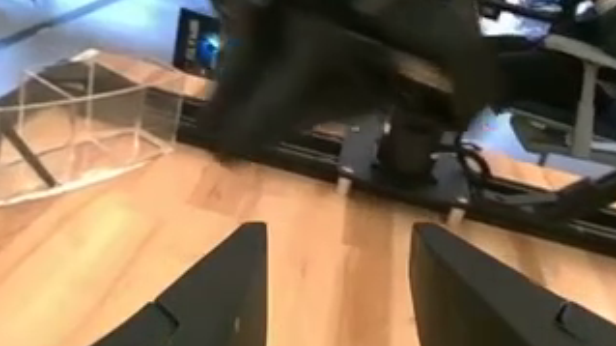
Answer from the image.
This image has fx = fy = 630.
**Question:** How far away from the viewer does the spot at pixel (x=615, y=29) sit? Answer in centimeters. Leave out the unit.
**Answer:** 187.3

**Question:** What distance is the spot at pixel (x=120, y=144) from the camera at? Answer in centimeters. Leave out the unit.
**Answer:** 52.7

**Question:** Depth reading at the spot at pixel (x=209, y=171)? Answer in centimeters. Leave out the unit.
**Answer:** 56.8

